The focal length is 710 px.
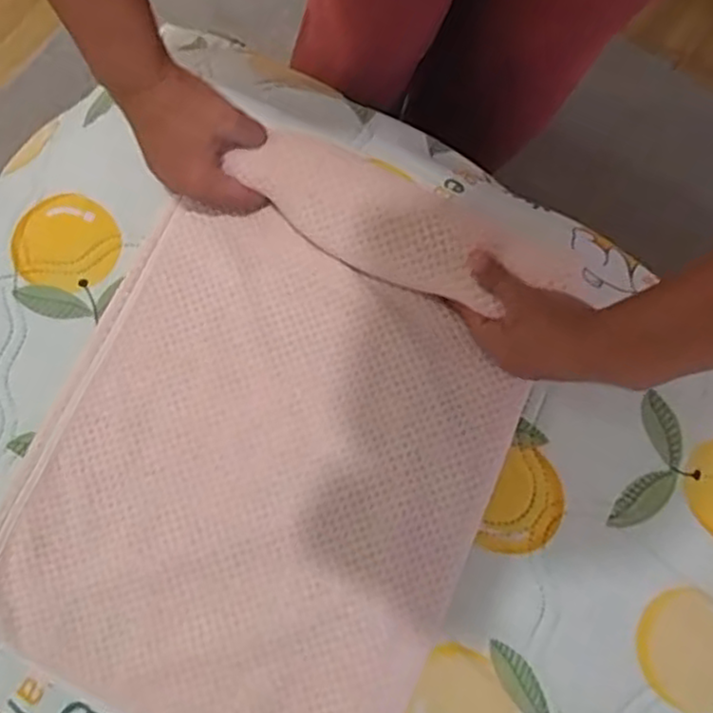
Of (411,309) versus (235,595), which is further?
(411,309)

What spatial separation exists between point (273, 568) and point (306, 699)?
0.288 ft

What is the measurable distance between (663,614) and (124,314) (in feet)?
1.496

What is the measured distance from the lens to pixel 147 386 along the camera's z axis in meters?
0.529

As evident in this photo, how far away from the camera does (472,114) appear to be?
93.3cm

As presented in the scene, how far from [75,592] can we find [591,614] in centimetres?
37.2

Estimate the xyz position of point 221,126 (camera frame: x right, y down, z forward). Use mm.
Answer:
(-96, -163, 491)

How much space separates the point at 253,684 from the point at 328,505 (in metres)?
0.131

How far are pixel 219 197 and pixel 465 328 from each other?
0.704 ft

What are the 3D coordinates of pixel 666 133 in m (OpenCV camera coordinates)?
(0.517, -0.378, 1.251)

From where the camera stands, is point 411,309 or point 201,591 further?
point 411,309

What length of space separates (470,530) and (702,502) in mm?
177

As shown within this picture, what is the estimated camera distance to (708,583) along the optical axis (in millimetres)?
553

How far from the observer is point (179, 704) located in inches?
18.95

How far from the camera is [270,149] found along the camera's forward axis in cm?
53.1

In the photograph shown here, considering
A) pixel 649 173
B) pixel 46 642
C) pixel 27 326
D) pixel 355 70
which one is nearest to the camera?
pixel 46 642

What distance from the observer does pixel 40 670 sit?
0.487 meters

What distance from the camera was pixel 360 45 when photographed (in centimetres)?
64.0

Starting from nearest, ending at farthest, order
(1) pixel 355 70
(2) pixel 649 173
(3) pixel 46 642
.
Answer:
(3) pixel 46 642 < (1) pixel 355 70 < (2) pixel 649 173

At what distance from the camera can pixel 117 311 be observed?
1.778 feet

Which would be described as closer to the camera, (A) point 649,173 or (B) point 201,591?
(B) point 201,591

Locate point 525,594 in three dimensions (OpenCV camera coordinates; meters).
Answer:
(0.121, 0.174, 0.545)

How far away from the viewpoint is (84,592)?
0.494m
